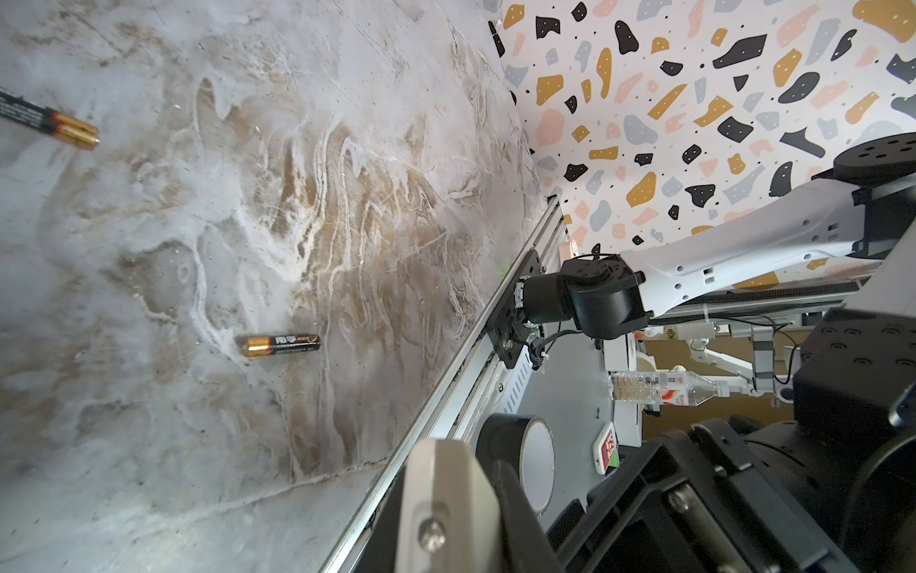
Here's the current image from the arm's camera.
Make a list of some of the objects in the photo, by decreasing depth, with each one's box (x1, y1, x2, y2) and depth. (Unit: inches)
1. clear plastic bottle: [611, 371, 719, 406], 28.7 in
2. black tape roll: [476, 414, 555, 515], 12.7 in
3. black and copper battery: [240, 334, 321, 358], 7.2 in

